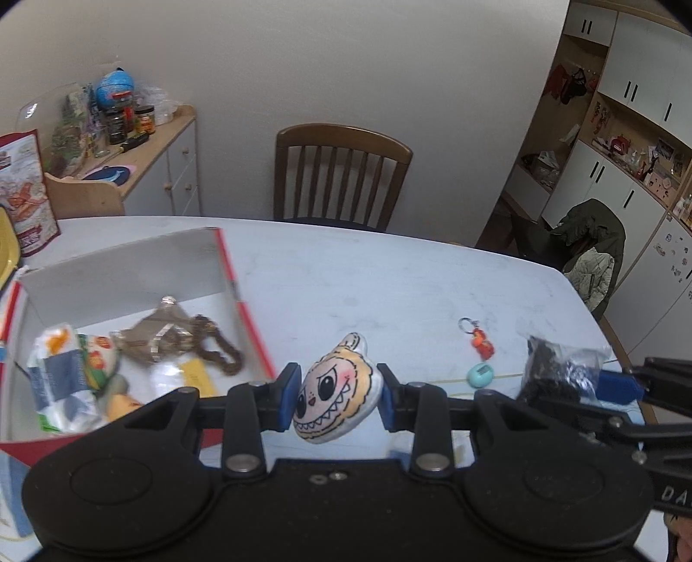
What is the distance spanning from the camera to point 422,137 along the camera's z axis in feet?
3.62

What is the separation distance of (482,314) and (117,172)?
812mm

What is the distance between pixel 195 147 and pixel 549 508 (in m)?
1.24

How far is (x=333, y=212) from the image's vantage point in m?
1.20

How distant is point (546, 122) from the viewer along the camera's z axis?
7.438 ft

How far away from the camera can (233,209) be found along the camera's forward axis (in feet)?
4.07

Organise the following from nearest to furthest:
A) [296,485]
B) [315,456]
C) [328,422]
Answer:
[296,485] < [328,422] < [315,456]

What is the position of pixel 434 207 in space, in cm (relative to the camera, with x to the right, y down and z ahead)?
(41.8, -39.0, 134.4)

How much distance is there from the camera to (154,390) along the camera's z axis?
0.879 feet

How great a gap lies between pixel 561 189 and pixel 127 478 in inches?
115.51

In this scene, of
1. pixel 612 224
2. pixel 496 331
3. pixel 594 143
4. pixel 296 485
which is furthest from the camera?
pixel 594 143

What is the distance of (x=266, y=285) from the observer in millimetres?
460

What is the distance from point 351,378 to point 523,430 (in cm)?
7.1

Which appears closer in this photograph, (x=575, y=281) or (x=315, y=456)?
(x=315, y=456)

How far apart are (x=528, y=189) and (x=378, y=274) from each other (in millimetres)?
2806

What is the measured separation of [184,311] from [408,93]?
1.05 metres

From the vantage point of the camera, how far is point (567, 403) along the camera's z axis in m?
0.12

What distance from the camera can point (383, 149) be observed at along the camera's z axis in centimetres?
99.5

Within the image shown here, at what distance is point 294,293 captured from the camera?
1.508ft

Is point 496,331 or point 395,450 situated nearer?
point 395,450

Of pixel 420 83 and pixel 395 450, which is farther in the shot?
pixel 420 83

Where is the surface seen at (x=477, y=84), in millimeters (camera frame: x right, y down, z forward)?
(519, -795, 938)

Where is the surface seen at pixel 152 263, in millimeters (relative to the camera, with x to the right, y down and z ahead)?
(-226, -40, 343)
